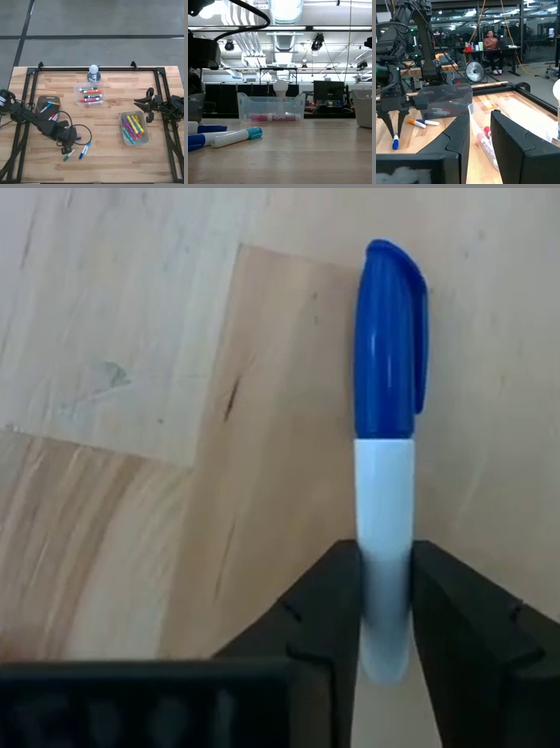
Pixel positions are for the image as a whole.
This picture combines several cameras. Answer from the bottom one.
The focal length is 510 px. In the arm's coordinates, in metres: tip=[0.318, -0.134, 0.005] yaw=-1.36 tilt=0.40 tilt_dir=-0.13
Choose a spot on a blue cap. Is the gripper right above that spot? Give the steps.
Blue cap: at (391, 336)
Going straight down, the gripper lands at: (385, 561)
Error right in the image ≈ -0.003 m
Error up in the image ≈ 0.045 m
Image right, in the arm's axes = (cos(yaw), sin(yaw)) = (cos(-1.36), sin(-1.36)) = (0.209, -0.978)
Image up, in the arm's axes = (-sin(yaw), cos(yaw)) = (0.978, 0.209)
Move = error right × image right + error up × image up = -0.003 × (0.209, -0.978) + 0.045 × (0.978, 0.209) = (0.043, 0.012) m
Target = tip + move = (0.318, -0.134) + (0.043, 0.012) = (0.361, -0.122) m
Length of the move = √(0.043² + 0.012²) = 0.045 m
Lined up (within 0.02 m)? 0.045 ≥ 0.02, so no
